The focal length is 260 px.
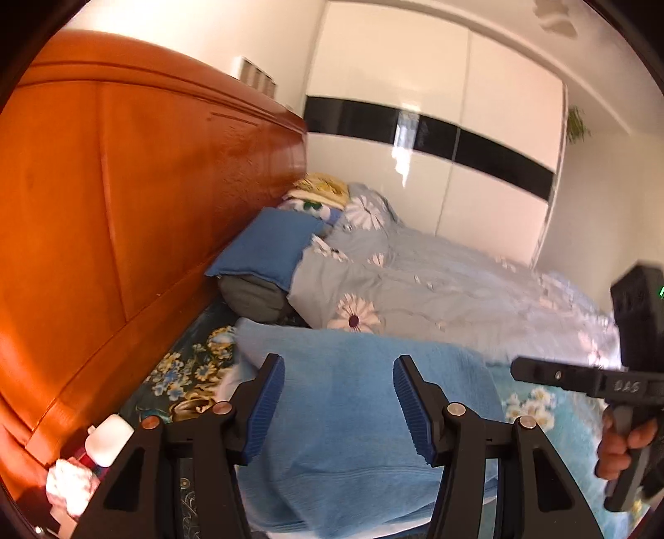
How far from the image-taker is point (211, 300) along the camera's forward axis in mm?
592

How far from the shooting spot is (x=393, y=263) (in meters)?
0.898

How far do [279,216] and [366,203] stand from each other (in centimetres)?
42.0

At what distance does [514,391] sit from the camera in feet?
1.587

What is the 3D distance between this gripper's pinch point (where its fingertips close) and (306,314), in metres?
0.424

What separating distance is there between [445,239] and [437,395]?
60.37 inches

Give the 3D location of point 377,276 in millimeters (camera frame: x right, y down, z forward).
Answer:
(116, -44, 716)

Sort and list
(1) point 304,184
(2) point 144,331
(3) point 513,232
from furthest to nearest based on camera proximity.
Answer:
(3) point 513,232 > (1) point 304,184 > (2) point 144,331

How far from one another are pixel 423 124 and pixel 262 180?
1.297m

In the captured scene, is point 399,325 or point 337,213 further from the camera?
point 337,213

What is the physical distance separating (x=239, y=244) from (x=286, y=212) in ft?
0.734

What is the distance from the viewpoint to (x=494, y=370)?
550 mm

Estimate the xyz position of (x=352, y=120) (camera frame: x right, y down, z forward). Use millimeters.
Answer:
(104, -1150, 1423)

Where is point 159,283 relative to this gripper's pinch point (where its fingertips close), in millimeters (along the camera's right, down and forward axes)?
(-323, -51, 253)

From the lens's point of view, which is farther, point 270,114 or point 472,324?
point 270,114

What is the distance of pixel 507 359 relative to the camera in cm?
55.7

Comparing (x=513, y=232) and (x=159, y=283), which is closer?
(x=159, y=283)

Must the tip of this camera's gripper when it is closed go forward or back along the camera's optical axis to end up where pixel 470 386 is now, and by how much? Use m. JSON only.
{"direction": "forward", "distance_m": 0.054}

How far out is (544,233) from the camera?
1599 millimetres

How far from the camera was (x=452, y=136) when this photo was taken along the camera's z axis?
1387 mm

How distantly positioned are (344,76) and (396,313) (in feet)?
5.447

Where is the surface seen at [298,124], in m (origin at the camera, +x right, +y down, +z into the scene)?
(-0.193, -0.844, 1.072)

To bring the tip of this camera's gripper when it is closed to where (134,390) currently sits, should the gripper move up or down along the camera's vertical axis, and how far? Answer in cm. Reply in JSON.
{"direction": "down", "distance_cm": 14.3}

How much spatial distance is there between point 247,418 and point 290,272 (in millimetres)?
484

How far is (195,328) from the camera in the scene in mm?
509

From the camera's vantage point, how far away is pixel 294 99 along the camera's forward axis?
1.241 metres

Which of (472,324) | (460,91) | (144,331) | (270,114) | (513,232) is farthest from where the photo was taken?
(513,232)
